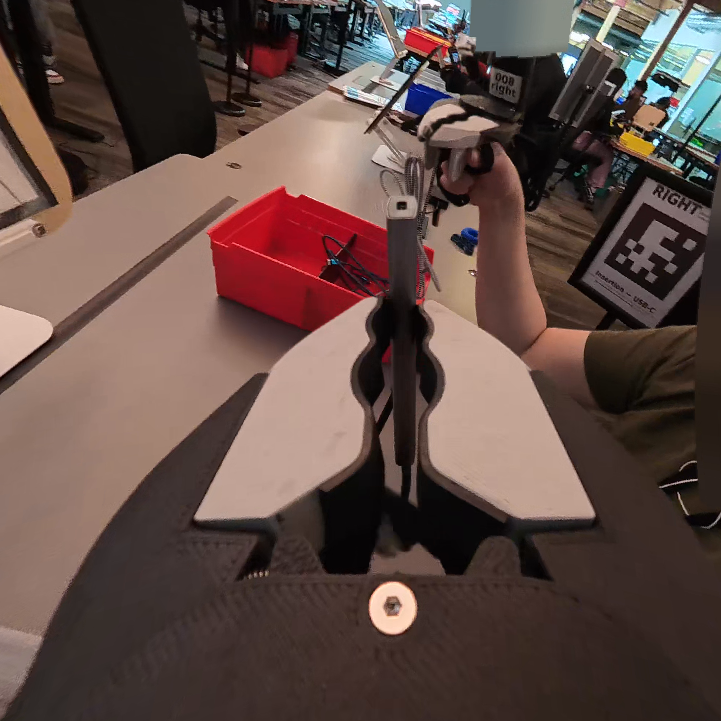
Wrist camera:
**Question:** Distance of the grey table located at column 85, row 395 from the lens?
Options: 0.446 meters | 0.209 meters
**Answer:** 0.446 meters

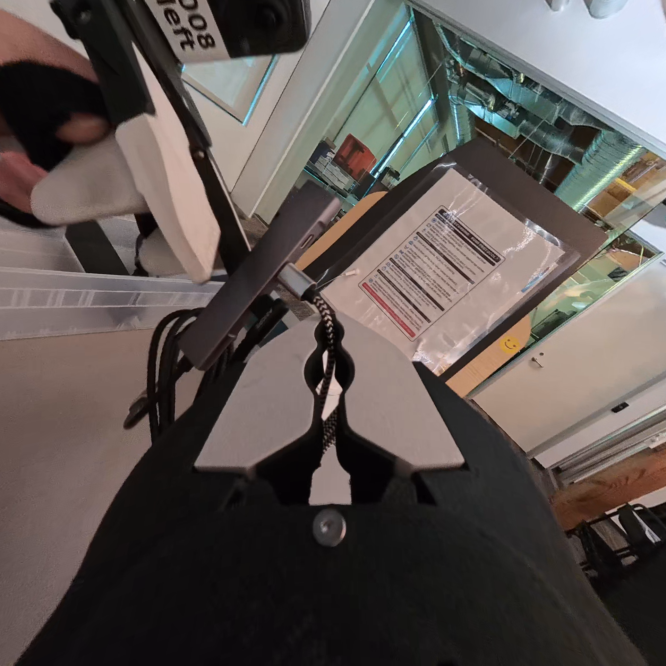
**Question:** Distance of the surface at column 530, row 432 from the lens?
Options: 6.059 meters | 10.407 meters | 3.528 meters | 2.054 meters
**Answer:** 3.528 meters

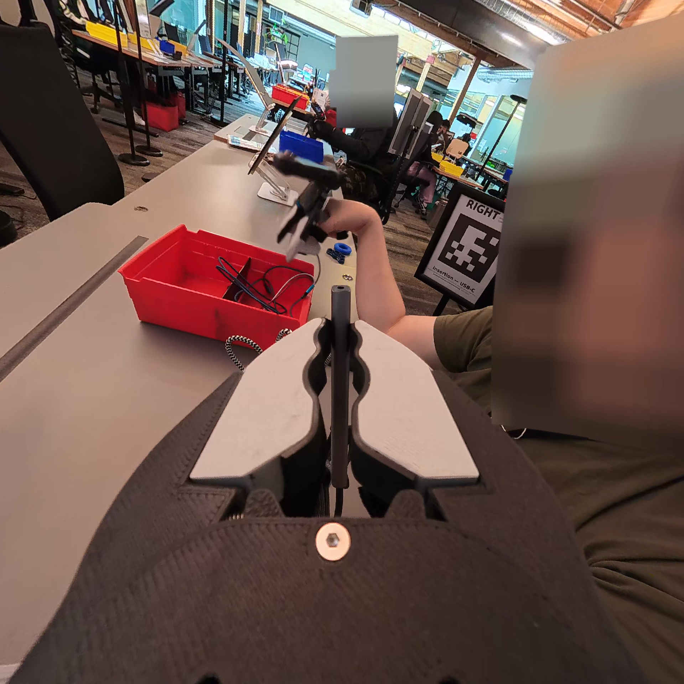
**Question:** Distance of the slim dark grey hub located at column 340, row 388 from the lens?
Options: 0.142 meters | 0.041 meters | 0.076 meters
**Answer:** 0.142 meters

